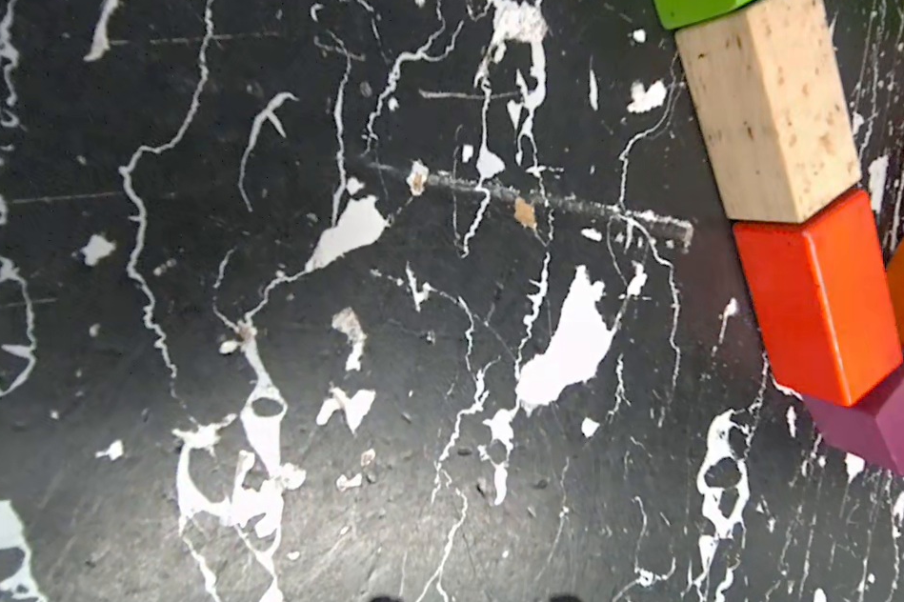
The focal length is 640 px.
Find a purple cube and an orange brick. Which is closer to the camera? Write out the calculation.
Purple cube: at (889, 429), depth ~ 21.1 cm
Orange brick: at (813, 266), depth ~ 19.0 cm
Compare the depths: 19.0 < 21.1
Closer: orange brick
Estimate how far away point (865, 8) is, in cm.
22.9
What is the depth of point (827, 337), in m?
0.197
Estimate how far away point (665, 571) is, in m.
0.216
